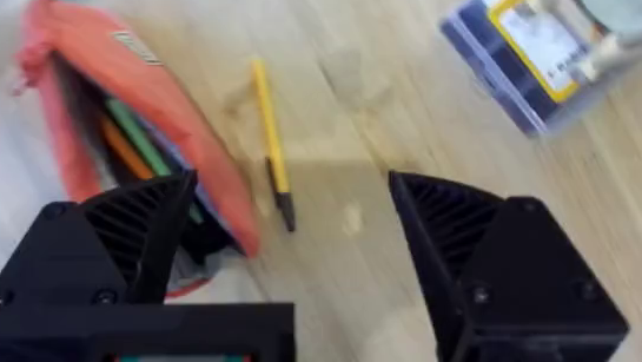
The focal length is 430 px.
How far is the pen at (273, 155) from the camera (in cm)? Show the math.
Real span ~ 14.5 cm
Endpoints: (253, 61), (289, 231)
Span in pixels = sqrt((289 - 253)**2 + (231 - 61)**2) = 174 px
Depth = focal length * real span / span in pixels = 430 * 14.5 / 174 = 35.8 cm
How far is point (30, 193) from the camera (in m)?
0.346
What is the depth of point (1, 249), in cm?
34.4
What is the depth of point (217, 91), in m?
0.359
